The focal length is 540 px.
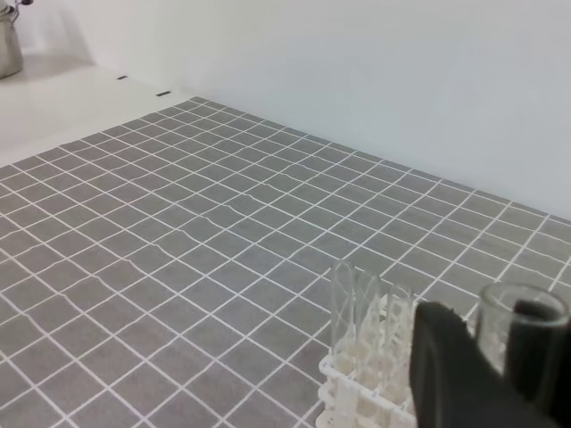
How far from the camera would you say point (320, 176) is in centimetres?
75.9

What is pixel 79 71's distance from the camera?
1180 millimetres

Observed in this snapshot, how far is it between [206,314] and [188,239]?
5.23 inches

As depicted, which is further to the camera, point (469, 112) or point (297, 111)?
point (297, 111)

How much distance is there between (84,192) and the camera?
2.366ft

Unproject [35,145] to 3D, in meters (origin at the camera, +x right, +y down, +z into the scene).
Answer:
(-0.375, -0.130, 0.853)

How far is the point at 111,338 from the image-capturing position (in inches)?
19.37

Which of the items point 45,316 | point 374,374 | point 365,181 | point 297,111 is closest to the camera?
point 374,374

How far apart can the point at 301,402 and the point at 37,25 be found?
124.0 centimetres

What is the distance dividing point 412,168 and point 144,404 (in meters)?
0.517

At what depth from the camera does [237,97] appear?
96.6 cm

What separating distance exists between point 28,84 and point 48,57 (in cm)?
19.7

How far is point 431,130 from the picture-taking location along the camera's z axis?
74.3cm

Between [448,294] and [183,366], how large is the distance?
27.0 centimetres

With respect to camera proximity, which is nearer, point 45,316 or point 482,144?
point 45,316

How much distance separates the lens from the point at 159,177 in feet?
2.476

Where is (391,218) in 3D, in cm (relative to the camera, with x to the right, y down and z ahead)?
(14.2, -1.3, 66.9)

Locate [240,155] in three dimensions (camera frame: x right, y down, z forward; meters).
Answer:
(-0.053, -0.111, 0.818)

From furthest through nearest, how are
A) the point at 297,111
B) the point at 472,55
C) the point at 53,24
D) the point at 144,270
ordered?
the point at 53,24 > the point at 297,111 > the point at 472,55 > the point at 144,270

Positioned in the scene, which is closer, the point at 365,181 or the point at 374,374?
the point at 374,374

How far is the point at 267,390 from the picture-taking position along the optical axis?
0.442m

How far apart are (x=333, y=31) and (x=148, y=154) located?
0.324 m

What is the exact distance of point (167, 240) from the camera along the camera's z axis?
2.055 ft
